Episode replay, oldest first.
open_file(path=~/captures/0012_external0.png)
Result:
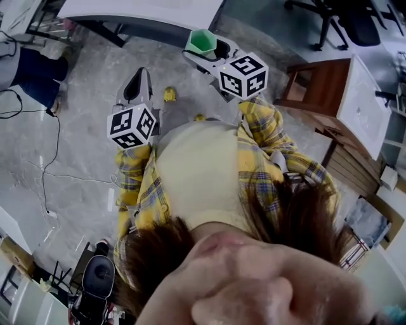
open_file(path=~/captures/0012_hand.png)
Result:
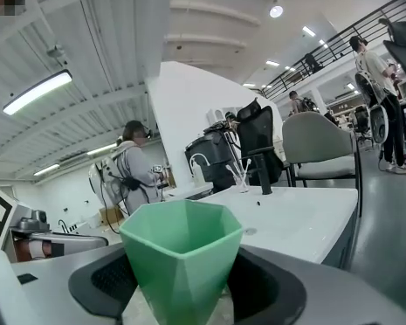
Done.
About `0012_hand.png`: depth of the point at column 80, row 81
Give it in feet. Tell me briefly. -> 4.0 feet, roughly.
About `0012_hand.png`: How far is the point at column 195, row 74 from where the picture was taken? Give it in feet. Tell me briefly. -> The depth is 10.3 feet.
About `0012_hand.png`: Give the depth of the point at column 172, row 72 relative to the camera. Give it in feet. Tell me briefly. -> 9.4 feet from the camera.
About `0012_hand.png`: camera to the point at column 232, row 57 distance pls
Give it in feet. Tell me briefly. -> It's about 16.6 feet away.
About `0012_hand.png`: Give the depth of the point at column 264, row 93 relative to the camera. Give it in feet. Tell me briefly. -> I'd estimate 18.7 feet.
